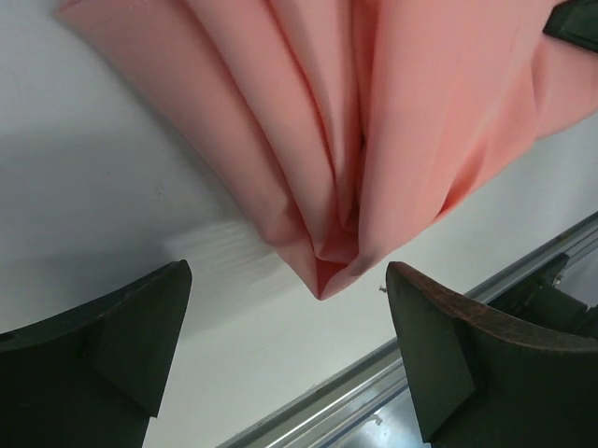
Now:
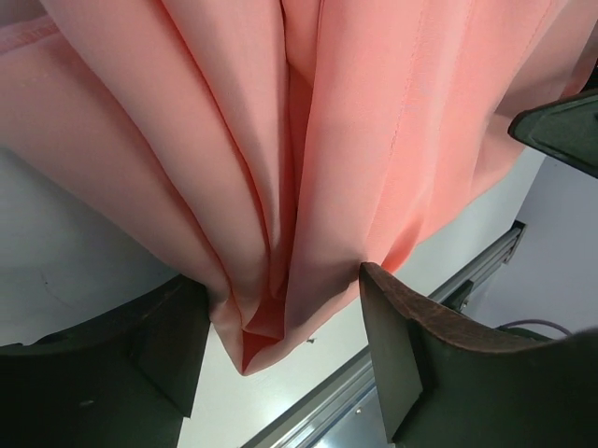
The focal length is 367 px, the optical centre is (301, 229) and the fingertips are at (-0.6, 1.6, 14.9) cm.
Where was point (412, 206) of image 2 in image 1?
[475, 135]
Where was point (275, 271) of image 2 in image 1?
[343, 200]
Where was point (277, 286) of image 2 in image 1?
[346, 214]
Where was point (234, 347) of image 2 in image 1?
[308, 274]
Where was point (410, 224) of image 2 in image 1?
[475, 150]
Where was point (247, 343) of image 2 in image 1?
[320, 269]
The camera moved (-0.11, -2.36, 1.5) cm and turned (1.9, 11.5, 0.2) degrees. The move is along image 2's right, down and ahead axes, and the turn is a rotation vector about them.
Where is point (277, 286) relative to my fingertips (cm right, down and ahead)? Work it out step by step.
In image 1: (346, 214)
Lens distortion: small
Corrected for the turn = (346, 214) rotated by (-1.9, -11.5, -0.2) degrees = (272, 226)
Disparity in y = 226 − 286 = -60 px
Pixels from centre = 226 − 229 = -3 px
Depth = (focal length × move down − pixels from centre × move ahead) / disparity = (367 × (-2.36) − (-3) × 1.5) / (-60) = (-866.12 − (-4.5)) / (-60) = -861.62 / (-60) = 14.4 cm
Right of the camera = (x − centre x) × depth / focal length = (277 − 301) × 14.4 / 367 = -0.9 cm
Down from the camera = (y − centre y) × depth / focal length = (286 − 229) × 14.4 / 367 = 2.2 cm
From the fingertips = (right, down, depth) − fingertips = (-0.9, 2.2, 14.4) − (-0.6, 1.6, 14.9) = (-0.3, 0.6, -0.5) cm
Between the fingers? yes
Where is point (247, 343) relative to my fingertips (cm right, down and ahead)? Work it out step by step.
In image 1: (320, 269)
Lens distortion: small
Corrected for the turn = (320, 269) rotated by (-1.9, -11.5, -0.2) degrees = (246, 282)
Disparity in y = 282 − 343 = -61 px
Pixels from centre = 282 − 229 = 53 px
Depth = (focal length × move down − pixels from centre × move ahead) / disparity = (367 × (-2.36) − 53 × 1.5) / (-61) = (-866.12 − 79.5) / (-61) = -945.62 / (-61) = 15.5 cm
Right of the camera = (x − centre x) × depth / focal length = (247 − 301) × 15.5 / 367 = -2.3 cm
Down from the camera = (y − centre y) × depth / focal length = (343 − 229) × 15.5 / 367 = 4.8 cm
From the fingertips = (right, down, depth) − fingertips = (-2.3, 4.8, 15.5) − (-0.6, 1.6, 14.9) = (-1.7, 3.2, 0.6) cm
Between the fingers? no
